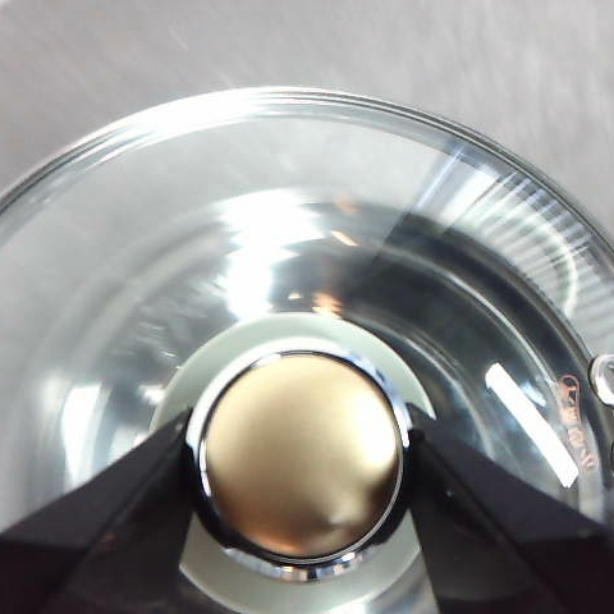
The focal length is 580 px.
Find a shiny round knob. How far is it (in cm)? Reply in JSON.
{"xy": [303, 441], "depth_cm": 10.6}
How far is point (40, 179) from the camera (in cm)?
17.3
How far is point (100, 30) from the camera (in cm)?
47.1
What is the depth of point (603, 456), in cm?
17.9
